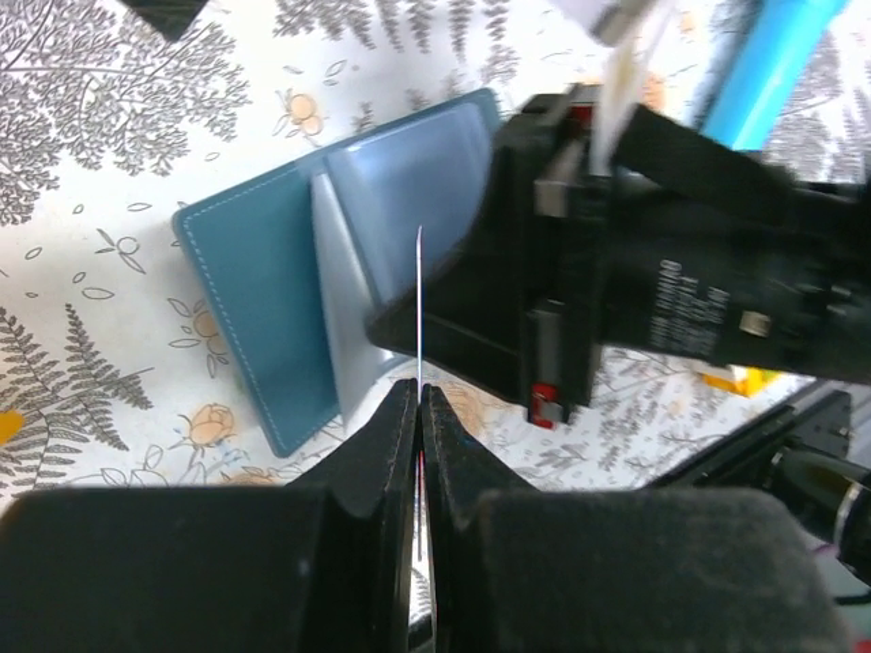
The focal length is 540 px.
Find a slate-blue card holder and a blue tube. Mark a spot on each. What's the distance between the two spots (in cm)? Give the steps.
Slate-blue card holder: at (247, 238), depth ≈ 18.7 cm
Blue tube: at (787, 33), depth ≈ 28.5 cm
Difference in the image plane ≈ 28.9 cm
Depth difference = 28.5 − 18.7 = 9.8 cm
Straight-line distance = √(difference in the image plane² + depth difference²) = √(28.9² + 9.8²) = 30.5 cm
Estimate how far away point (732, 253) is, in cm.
14.1
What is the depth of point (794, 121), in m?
0.353
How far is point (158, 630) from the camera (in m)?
0.029
